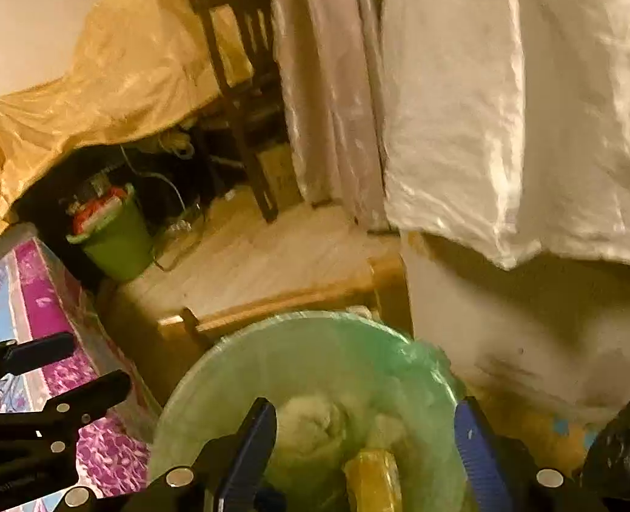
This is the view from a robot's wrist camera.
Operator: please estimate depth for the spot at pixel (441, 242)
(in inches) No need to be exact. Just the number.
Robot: 22
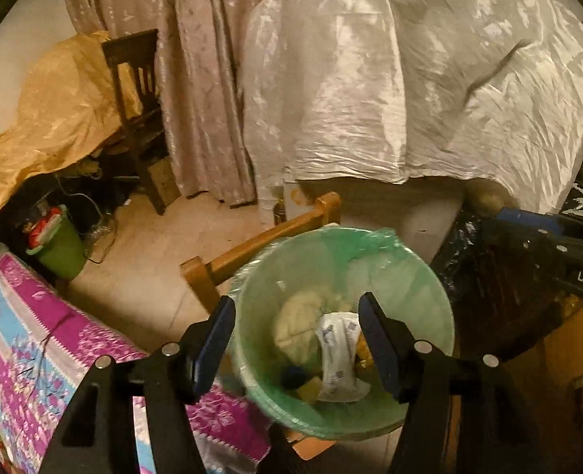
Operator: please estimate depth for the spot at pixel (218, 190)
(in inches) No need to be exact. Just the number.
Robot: 48
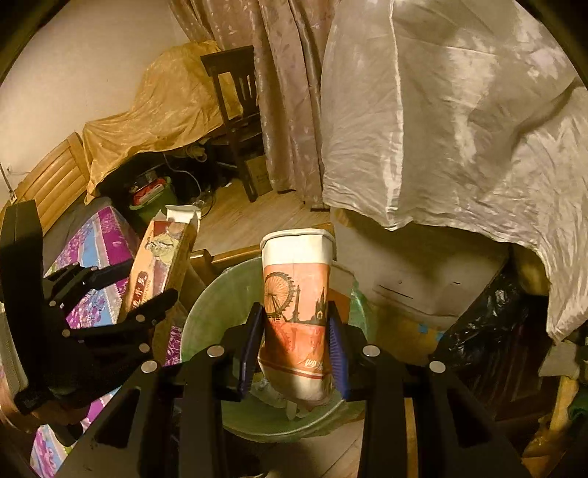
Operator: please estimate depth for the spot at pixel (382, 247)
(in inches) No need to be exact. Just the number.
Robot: 24
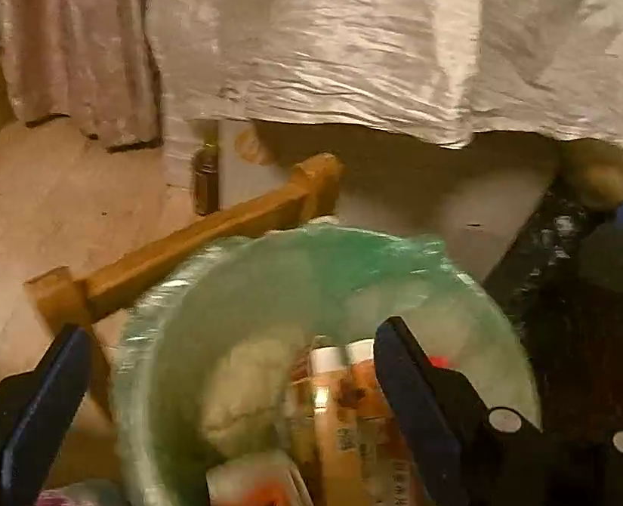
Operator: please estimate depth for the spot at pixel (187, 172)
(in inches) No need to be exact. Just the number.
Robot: 41
